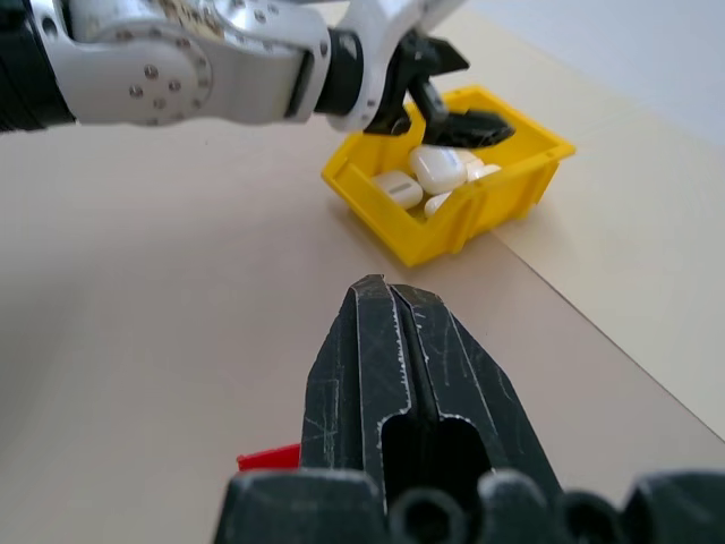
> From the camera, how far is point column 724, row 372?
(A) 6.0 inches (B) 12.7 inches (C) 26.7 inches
(B)
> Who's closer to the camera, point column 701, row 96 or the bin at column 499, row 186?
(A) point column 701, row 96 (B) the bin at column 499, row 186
(B)
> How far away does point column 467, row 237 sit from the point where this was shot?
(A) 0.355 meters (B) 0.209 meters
(A)
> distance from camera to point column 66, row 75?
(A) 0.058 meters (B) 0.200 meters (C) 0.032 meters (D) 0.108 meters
(B)
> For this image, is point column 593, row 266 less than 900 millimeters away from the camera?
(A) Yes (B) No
(A)
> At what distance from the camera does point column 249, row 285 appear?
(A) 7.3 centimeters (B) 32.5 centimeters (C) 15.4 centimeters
(B)
